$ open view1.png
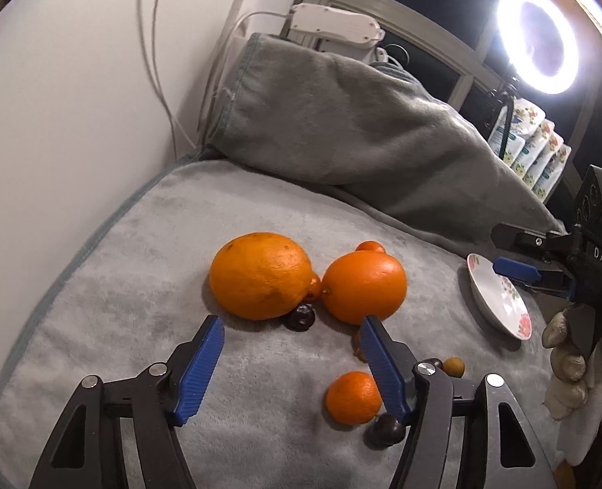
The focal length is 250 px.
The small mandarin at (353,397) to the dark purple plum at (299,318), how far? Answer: I get 73 mm.
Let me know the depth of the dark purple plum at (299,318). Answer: Maybe 182 mm.
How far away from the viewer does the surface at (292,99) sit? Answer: Its depth is about 295 mm.
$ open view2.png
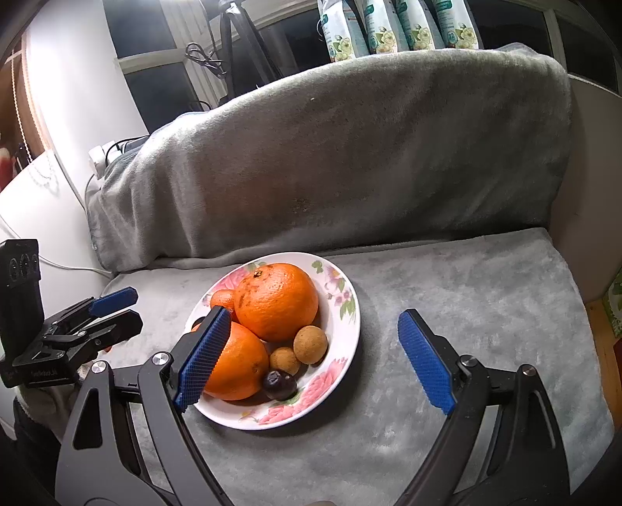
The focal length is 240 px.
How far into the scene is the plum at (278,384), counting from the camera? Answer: I'd estimate 146 mm.
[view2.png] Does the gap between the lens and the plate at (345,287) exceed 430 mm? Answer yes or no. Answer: no
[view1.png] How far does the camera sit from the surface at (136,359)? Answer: 119 mm, roughly.
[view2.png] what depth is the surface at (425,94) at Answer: Close to 152 mm.
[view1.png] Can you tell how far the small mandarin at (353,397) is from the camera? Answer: Its depth is about 128 mm.
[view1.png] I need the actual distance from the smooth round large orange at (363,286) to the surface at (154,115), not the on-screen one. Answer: 269 mm
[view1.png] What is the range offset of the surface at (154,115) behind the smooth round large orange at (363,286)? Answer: Estimated 28 mm.
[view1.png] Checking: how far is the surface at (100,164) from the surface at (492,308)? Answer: Around 540 mm.
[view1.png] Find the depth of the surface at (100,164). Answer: Roughly 158 mm.
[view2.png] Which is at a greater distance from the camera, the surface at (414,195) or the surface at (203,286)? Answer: The surface at (203,286), it's more distant.
